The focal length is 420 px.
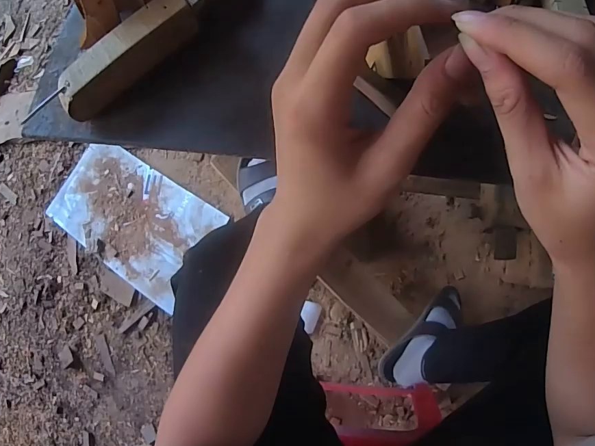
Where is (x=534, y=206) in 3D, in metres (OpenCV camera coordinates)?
(0.109, -0.006, 0.174)

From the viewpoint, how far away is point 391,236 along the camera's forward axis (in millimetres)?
1074

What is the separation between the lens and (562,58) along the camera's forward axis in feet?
0.38

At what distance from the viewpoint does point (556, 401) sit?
0.942 ft

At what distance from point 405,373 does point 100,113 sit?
2.574 ft

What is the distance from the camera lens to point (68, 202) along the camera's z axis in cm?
118.3

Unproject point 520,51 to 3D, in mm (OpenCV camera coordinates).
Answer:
(80, -60, 127)

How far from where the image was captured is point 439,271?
102.9 cm

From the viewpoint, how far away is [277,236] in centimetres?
23.7

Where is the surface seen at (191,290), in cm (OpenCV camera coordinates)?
(-9.3, 6.1, 36.4)

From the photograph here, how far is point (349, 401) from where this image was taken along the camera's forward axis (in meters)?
1.02

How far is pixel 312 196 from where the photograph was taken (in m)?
0.21

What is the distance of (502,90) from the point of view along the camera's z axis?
151 millimetres

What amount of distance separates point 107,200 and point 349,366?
83.5cm
